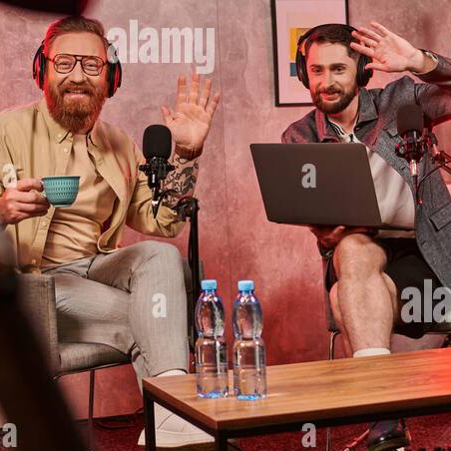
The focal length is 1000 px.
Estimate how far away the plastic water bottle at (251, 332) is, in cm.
253.7
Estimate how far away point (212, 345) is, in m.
2.637
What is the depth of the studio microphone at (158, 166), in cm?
332.4
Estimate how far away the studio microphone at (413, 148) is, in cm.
339.6
